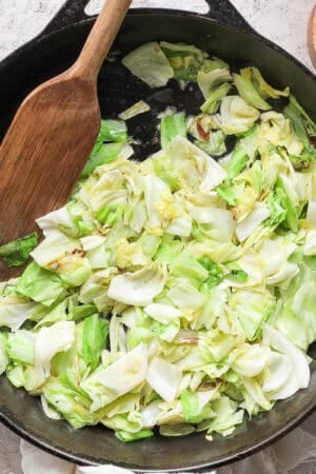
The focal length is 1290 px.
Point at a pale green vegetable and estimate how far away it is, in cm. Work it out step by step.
Location: (117, 377)
Opposite edges: (91, 398), (146, 354)
Size in pixels = √((146 − 91)² + (398 − 354)²) = 70 px
True size ≈ 6.0 cm
Depth = focal length × true size ÷ size in pixels = 1290 × 6.0 ÷ 70 = 110.6 cm
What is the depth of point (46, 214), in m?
1.126
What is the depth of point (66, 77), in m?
1.084
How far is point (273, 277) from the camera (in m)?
1.121
